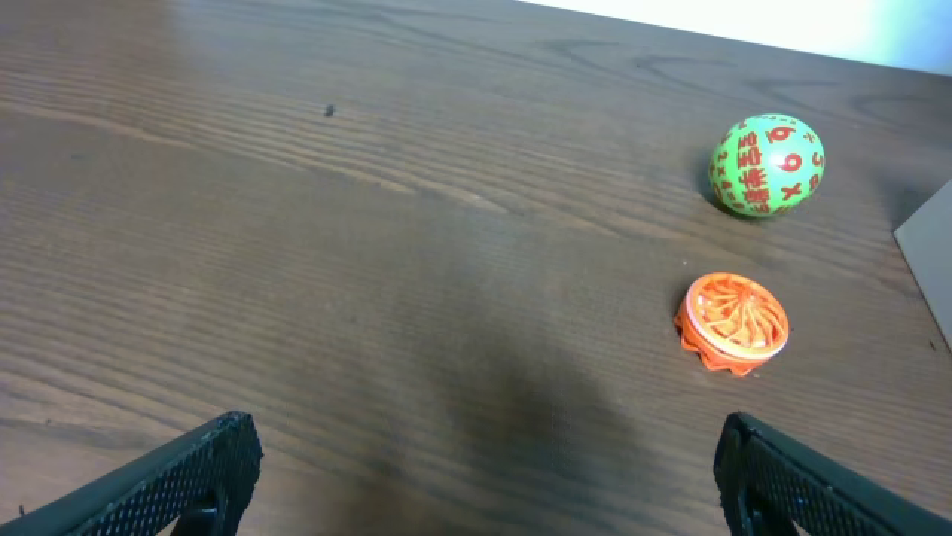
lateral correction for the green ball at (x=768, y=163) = right
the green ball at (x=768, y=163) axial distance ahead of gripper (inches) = 9
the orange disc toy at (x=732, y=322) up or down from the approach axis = down
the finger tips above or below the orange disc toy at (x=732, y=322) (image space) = below
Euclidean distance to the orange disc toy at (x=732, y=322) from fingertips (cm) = 19
